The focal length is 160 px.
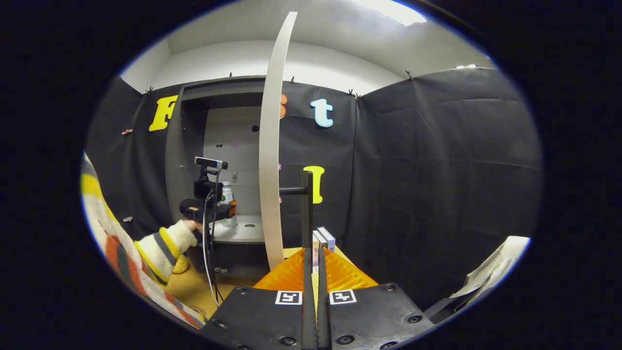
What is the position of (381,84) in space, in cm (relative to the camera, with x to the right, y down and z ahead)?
(62.5, -95.4, 105.7)

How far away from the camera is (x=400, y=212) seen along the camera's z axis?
2.390 ft

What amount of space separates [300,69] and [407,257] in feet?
5.034

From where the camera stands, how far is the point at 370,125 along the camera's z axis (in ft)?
3.038

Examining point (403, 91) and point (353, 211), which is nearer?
point (403, 91)

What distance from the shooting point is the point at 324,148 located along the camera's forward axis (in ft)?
3.044

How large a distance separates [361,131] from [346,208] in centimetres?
59.2

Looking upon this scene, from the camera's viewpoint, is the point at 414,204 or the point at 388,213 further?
the point at 388,213

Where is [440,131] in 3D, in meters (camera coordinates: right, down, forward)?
(0.581, -0.245, 0.498)

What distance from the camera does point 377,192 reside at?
35.34 inches

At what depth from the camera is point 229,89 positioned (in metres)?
0.405

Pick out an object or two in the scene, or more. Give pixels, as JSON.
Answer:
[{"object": "striped sleeve", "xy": [153, 250]}, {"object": "grey cabinet door", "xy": [269, 160]}, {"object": "wooden table", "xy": [195, 291]}]

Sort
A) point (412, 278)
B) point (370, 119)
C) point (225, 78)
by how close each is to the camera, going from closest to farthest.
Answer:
point (225, 78)
point (412, 278)
point (370, 119)

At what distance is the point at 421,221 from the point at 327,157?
0.674m

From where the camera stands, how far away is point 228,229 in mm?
458

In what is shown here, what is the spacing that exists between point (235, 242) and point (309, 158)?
657 mm

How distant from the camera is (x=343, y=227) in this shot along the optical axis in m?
1.024

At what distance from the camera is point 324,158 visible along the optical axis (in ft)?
3.063
